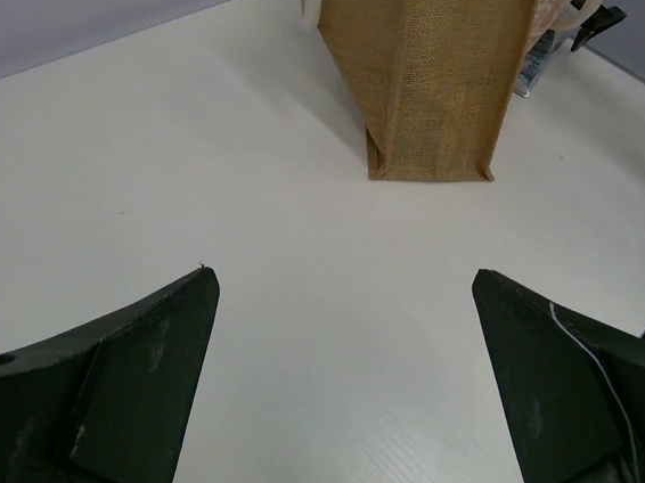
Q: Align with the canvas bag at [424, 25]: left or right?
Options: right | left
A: right
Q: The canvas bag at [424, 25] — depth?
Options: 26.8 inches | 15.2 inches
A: 15.2 inches
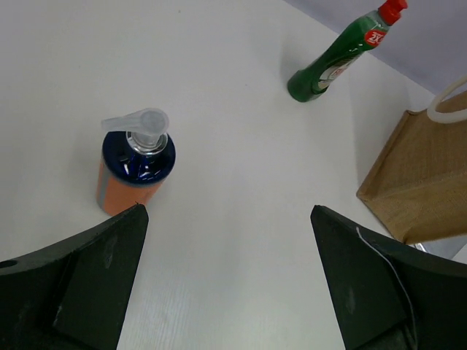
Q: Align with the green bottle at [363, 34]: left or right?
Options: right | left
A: right
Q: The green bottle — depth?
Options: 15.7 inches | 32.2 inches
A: 15.7 inches
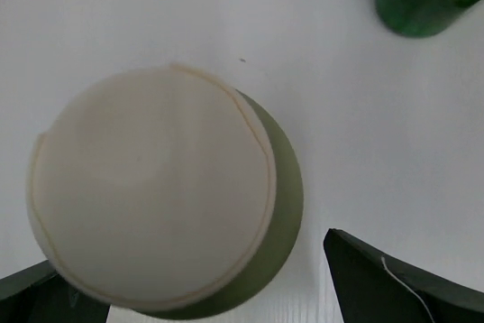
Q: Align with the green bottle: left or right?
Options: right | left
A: right
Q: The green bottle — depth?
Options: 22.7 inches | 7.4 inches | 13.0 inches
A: 7.4 inches
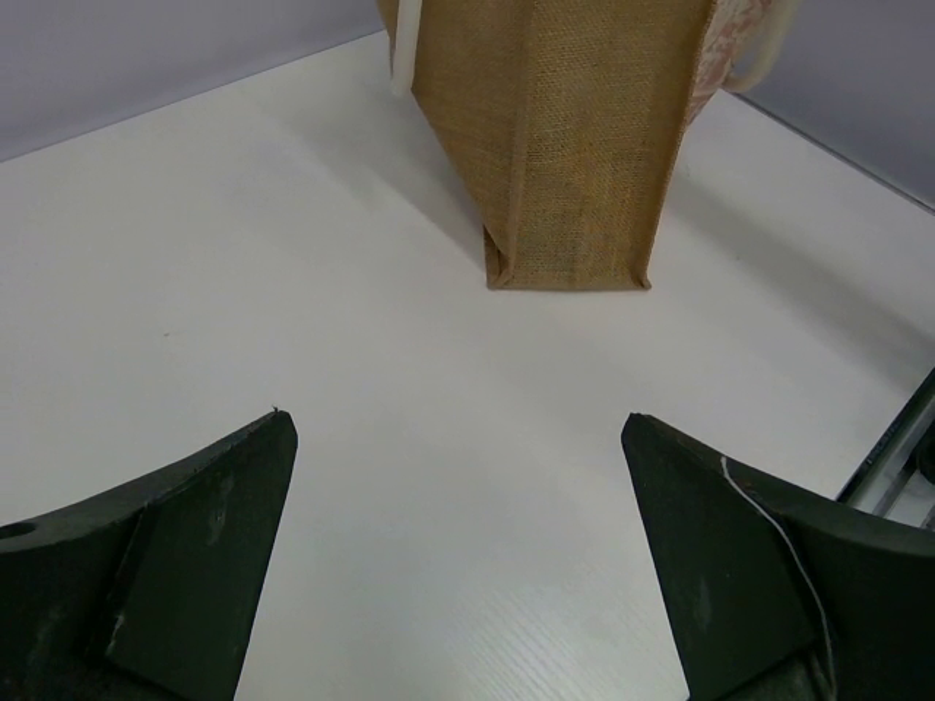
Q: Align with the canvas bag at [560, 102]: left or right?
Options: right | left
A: right
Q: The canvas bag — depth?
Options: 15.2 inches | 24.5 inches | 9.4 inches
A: 15.2 inches
